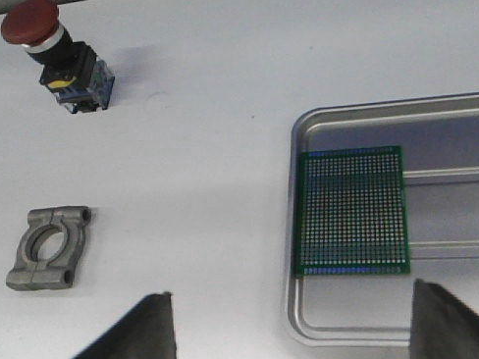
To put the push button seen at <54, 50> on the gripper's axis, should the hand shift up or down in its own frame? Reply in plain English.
To aim directly at the push button seen at <54, 50>, the end effector must shift, in its own frame, up.
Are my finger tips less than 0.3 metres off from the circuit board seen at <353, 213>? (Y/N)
Y
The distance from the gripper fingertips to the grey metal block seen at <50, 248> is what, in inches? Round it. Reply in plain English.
Right now, the grey metal block seen at <50, 248> is 9 inches from the gripper tips.
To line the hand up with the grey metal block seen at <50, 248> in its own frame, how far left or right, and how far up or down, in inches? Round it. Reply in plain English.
To line the gripper up with the grey metal block seen at <50, 248> in its own frame, it should move 6 inches to the left and 3 inches down.
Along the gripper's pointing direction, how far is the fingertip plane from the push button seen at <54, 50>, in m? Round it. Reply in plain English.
The forward offset of the push button seen at <54, 50> from the gripper's fingertips along the gripper's axis is 0.23 metres.
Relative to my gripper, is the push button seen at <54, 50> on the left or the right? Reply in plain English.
Measured against the claw, the push button seen at <54, 50> lies left.
